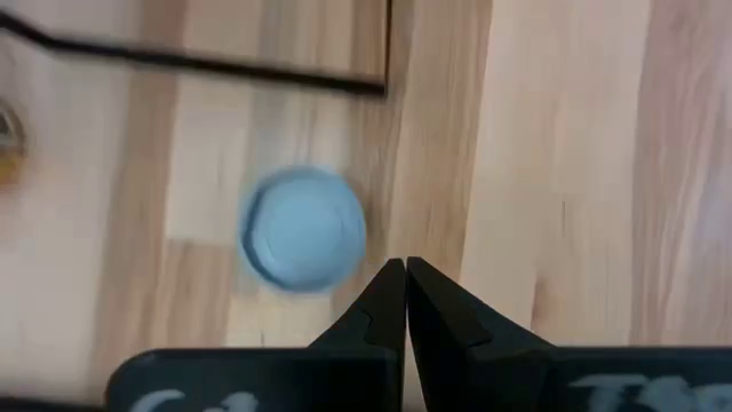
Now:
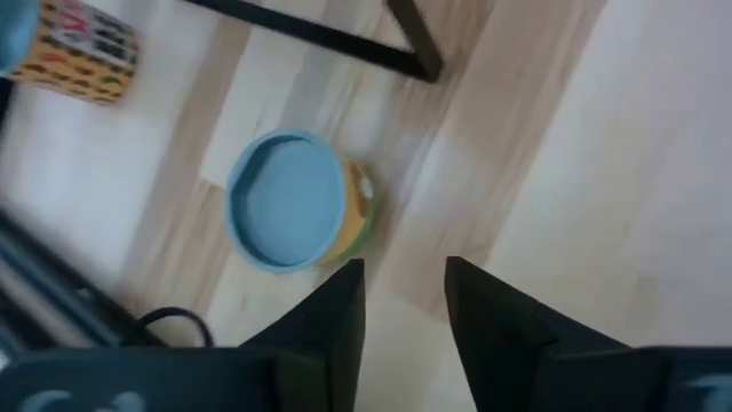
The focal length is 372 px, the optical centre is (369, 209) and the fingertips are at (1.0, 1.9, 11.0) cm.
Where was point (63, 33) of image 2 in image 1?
out of view
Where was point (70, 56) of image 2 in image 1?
out of view
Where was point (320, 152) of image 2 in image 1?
[321, 181]
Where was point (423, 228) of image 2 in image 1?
[410, 222]
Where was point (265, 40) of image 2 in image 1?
[200, 88]
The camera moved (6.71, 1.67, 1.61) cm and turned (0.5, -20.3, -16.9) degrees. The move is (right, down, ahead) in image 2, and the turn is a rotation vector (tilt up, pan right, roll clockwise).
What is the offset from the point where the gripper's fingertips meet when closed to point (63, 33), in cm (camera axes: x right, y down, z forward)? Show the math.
In image 1: out of view, so can't triangulate
Depth by eye ≈ 21.8 cm
Right of the camera ≈ -18.2 cm
Down from the camera ≈ -10.4 cm
Offset = (right, down, depth) - fingertips = (-18.2, -10.4, 21.8) - (1.0, 1.9, 11.0) = (-19.2, -12.3, 10.8) cm
Would the fingertips close on that exact spot? no
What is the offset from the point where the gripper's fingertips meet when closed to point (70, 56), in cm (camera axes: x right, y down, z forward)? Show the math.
In image 1: out of view, so can't triangulate
Depth by eye ≈ 22.4 cm
Right of the camera ≈ -18.3 cm
Down from the camera ≈ -9.3 cm
Offset = (right, down, depth) - fingertips = (-18.3, -9.3, 22.4) - (1.0, 1.9, 11.0) = (-19.3, -11.2, 11.4) cm
Would the fingertips close on that exact spot? no
